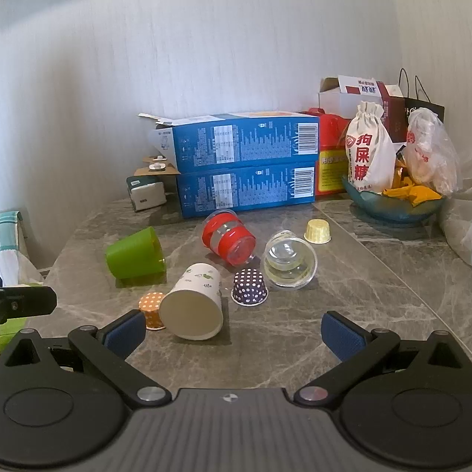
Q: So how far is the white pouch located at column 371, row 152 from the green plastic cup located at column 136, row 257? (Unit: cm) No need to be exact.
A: 46 cm
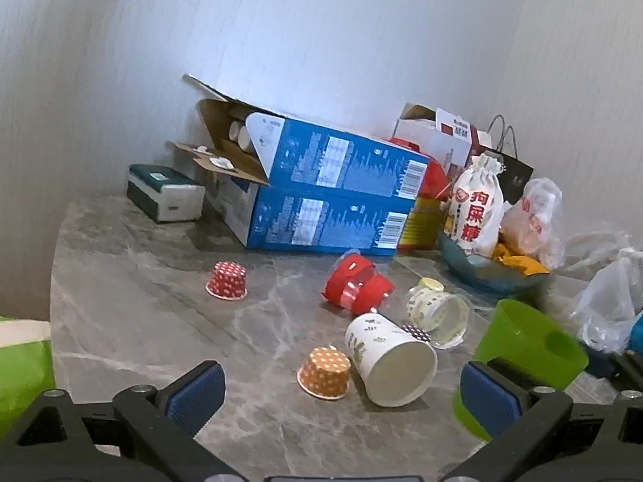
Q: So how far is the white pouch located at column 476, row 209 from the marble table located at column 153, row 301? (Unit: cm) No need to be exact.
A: 55 cm
